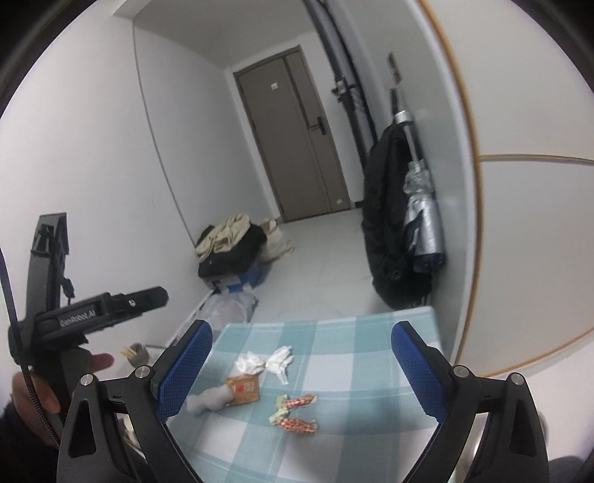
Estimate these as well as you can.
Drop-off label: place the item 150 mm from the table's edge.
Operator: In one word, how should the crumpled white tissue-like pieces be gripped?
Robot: Gently
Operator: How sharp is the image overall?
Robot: Slightly soft and hazy
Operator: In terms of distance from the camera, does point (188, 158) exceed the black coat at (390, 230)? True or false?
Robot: true
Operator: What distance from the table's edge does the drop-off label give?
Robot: The label gives a distance of 150 mm.
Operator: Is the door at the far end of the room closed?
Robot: Yes, the door at the far end is closed.
